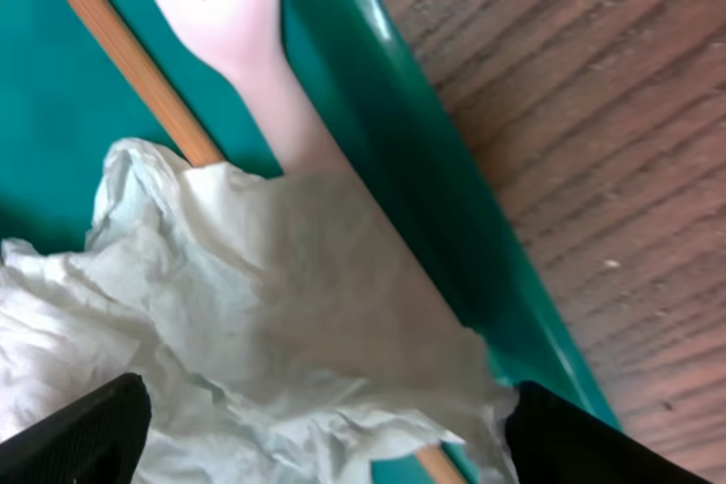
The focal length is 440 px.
Input: Horizontally in the photo, is the path from the teal tray at (x=19, y=102) to the stick at (x=137, y=78) to the right or to the left? Format: JSON
Output: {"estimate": "right"}
Input: Should the gripper move down or up in the image to line up with the stick at (x=137, y=78)? Format: JSON
Output: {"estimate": "up"}
